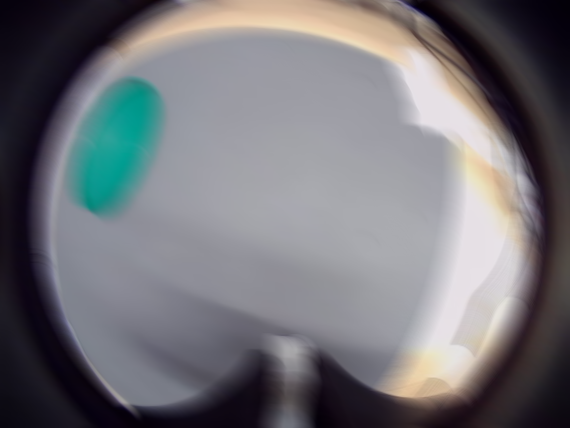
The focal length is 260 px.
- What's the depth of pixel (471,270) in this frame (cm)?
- The depth is 9.8 cm.
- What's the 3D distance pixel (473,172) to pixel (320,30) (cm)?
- The distance is about 12.7 cm.
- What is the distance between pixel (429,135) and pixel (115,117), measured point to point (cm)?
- They're about 18.5 cm apart.
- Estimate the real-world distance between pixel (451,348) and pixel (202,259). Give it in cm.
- I get 15.8 cm.
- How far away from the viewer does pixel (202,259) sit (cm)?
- I'd say 9.9 cm.
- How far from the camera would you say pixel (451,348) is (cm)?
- 9.6 cm or so.
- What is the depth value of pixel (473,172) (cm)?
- About 10.0 cm.
